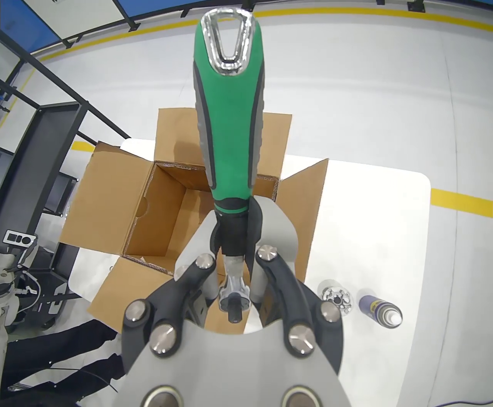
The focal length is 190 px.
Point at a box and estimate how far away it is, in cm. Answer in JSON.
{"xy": [111, 200], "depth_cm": 39.7}
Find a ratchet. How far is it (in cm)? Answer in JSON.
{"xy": [227, 115], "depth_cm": 8.2}
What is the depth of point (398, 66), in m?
1.180
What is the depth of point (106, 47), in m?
2.086
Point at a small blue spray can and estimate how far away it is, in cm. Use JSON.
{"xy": [379, 308], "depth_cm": 33.1}
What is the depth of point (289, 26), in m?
1.486
